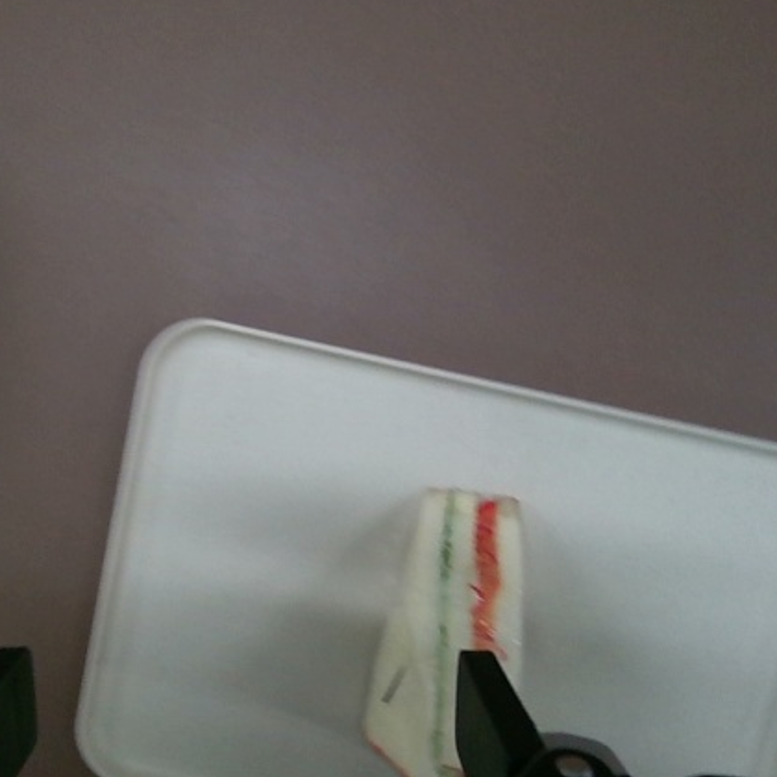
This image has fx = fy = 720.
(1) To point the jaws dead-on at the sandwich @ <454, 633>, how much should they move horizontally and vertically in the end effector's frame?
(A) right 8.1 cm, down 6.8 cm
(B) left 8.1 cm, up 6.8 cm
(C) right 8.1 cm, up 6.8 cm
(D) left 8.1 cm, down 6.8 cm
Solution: A
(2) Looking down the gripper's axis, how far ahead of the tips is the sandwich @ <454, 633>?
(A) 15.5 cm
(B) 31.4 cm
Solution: A
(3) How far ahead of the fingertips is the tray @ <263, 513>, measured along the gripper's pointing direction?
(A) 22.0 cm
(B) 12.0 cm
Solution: A
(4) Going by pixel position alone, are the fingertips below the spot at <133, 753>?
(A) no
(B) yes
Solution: A
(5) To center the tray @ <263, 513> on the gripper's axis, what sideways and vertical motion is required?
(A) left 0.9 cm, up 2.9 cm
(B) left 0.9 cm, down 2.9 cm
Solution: B
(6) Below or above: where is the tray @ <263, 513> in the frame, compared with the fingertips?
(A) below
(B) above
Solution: B
